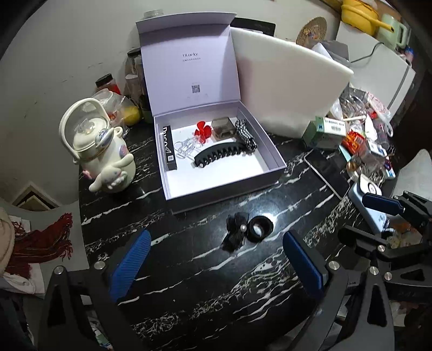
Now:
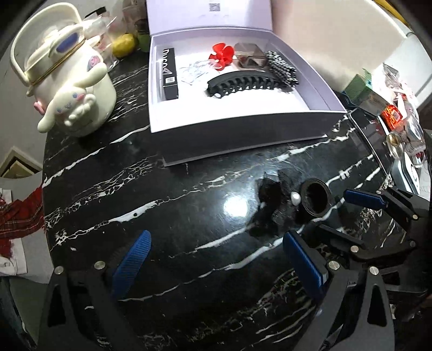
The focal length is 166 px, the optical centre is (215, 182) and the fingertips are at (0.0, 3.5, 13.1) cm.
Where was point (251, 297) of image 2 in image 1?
[226, 287]
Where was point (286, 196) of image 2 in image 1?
[238, 228]
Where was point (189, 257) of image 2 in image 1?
[188, 264]
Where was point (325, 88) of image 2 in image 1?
[274, 151]
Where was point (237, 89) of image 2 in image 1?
[214, 159]
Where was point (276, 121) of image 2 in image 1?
[238, 184]
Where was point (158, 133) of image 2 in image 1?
[170, 200]
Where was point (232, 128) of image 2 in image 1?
[211, 192]
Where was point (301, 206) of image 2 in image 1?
[250, 233]
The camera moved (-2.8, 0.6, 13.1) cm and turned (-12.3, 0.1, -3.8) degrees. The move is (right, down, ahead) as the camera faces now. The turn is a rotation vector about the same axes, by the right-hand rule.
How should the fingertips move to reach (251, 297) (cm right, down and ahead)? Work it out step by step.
Match in image 1: (226, 287)
Lens distortion: noticeable, but triangulation still works here
Without the rotation = (226, 287) rotated by (12.3, -0.1, 3.8) degrees = (219, 243)
Shift in y = 243 − 297 = -54 px
Pixels from centre = 243 − 182 = 61 px
Depth = (focal length × move down − pixels from centre × move ahead) ÷ shift = (166 × 0.6 − 61 × 13.1) ÷ (-54) = (99.6 − 799.1) ÷ (-54) = -699.5 ÷ (-54) = 13.0 cm
Right of the camera ≈ 3.5 cm
Down from the camera ≈ 11.2 cm
Offset = (right, down, depth) − fingertips = (3.5, 11.2, 13.0) − (0.0, 3.5, 13.1) = (3.5, 7.7, -0.1) cm
Between the fingers? no
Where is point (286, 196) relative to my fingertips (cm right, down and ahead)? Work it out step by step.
Match in image 1: (238, 228)
Lens distortion: too large to triangulate
Depth ≈ 13.2 cm
Right of the camera ≈ 6.0 cm
Down from the camera ≈ 1.2 cm
Offset = (right, down, depth) − fingertips = (6.0, 1.2, 13.2) − (0.0, 3.5, 13.1) = (6.0, -2.3, 0.1) cm
Between the fingers? no
